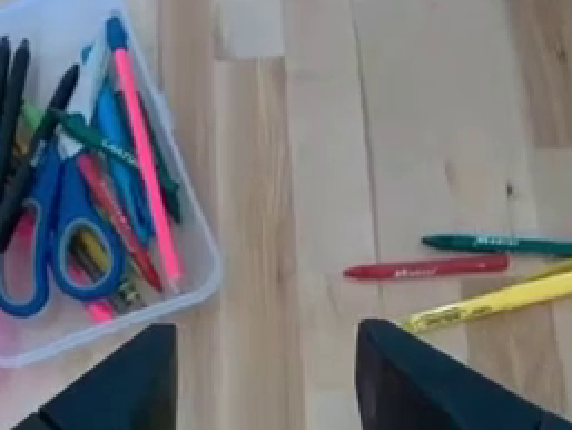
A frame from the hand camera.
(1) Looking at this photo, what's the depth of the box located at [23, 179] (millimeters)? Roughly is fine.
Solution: 393 mm
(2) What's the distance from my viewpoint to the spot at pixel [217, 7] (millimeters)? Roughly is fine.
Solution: 464 mm
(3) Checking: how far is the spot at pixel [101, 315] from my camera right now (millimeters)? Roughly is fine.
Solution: 380 mm
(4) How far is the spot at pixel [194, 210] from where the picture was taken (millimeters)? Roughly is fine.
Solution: 385 mm
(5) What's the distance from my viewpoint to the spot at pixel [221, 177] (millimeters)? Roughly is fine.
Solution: 425 mm
